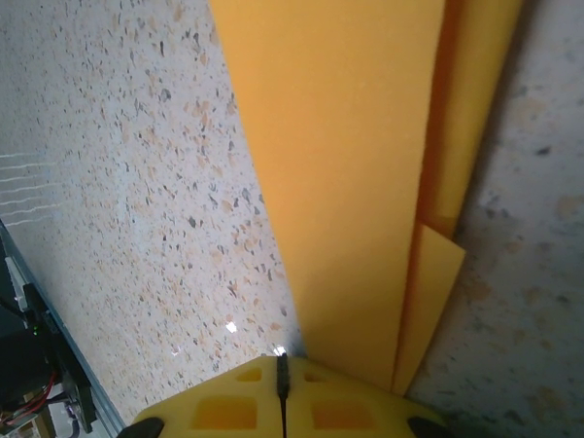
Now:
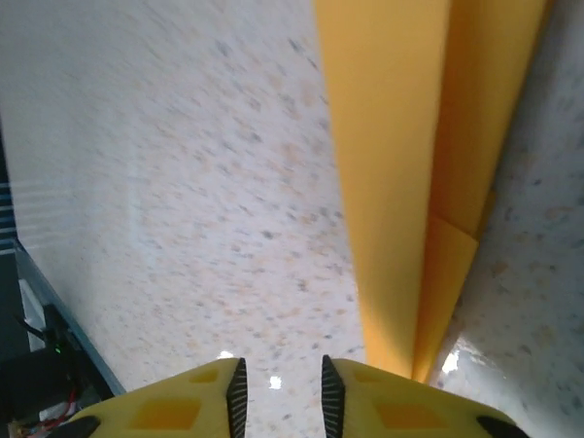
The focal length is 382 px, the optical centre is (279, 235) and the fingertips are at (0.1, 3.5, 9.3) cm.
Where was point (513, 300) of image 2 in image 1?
[498, 344]
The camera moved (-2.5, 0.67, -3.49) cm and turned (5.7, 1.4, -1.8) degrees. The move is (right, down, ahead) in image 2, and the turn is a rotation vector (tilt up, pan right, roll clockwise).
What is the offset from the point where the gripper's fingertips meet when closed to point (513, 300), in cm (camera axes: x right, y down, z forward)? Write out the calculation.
In image 1: (498, 344)
Lens distortion: small
With the camera's turn undone = (498, 344) rotated by (-5.7, -1.4, 1.8) degrees = (489, 392)
Parallax in y = 392 - 300 = 92 px
Pixels from centre = 392 - 235 = 157 px
Depth = (focal length × move down - pixels from centre × move ahead) / parallax = (382 × 0.67 - 157 × (-3.49)) / 92 = (255.94 - (-547.93)) / 92 = 803.87 / 92 = 8.7 cm
Right of the camera = (x - centre x) × depth / focal length = (513 - 279) × 8.7 / 382 = 5.3 cm
Down from the camera = (y - centre y) × depth / focal length = (300 - 235) × 8.7 / 382 = 1.5 cm
Offset = (right, down, depth) - fingertips = (5.3, 1.5, 8.7) - (0.1, 3.5, 9.3) = (5.2, -2.0, -0.6) cm
If I closed now, would that point be between the fingertips? no
